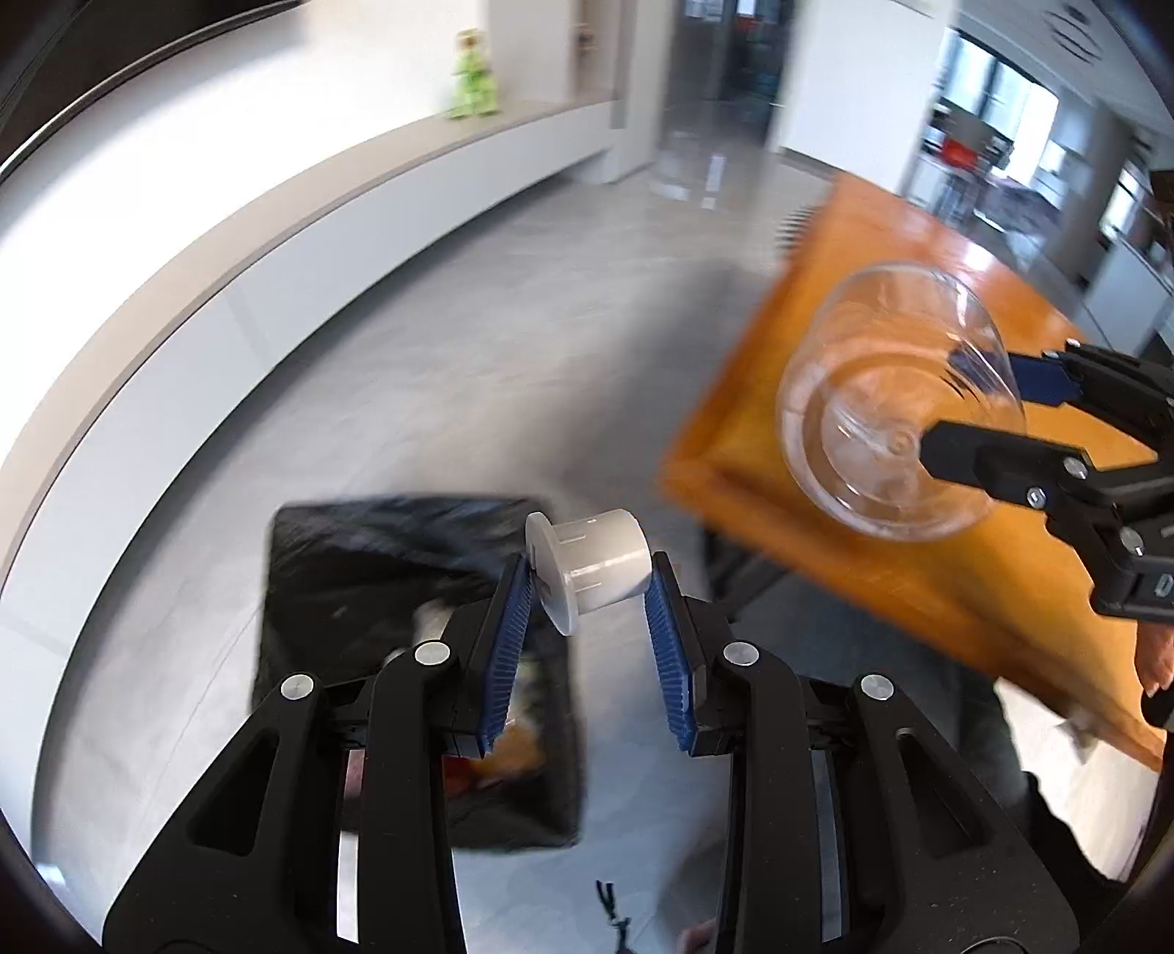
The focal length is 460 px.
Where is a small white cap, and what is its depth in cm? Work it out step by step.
Position in the image: (588, 564)
Opposite edges: (537, 578), (647, 546)
Apparent size = sqrt((647 - 537)^2 + (578 - 546)^2) = 115 px
Actual size ≈ 2.9 cm
Depth = focal length * actual size / apparent size = 460 * 2.9 / 115 = 11.6 cm
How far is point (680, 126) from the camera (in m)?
2.115
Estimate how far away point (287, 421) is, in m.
0.752
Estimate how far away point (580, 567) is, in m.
0.108
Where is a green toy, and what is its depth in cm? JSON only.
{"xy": [470, 94], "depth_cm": 78.4}
